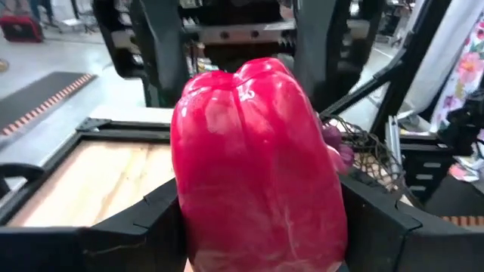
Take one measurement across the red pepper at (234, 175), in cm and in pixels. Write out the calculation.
Physical size: about 4.7 cm
Endpoints: (177, 185), (329, 159)
Apparent size = sqrt((329 - 177)^2 + (185 - 159)^2) = 154 px
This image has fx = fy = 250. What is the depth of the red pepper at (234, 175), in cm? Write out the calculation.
Distance from the camera = focal length * physical size / apparent size = 250 * 4.7 / 154 = 7.6 cm
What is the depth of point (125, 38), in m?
0.151
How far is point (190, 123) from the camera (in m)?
0.071
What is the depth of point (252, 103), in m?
0.073
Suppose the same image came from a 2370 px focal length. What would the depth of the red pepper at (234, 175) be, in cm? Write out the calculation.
Distance from the camera = focal length * physical size / apparent size = 2370 * 4.7 / 154 = 72.3 cm
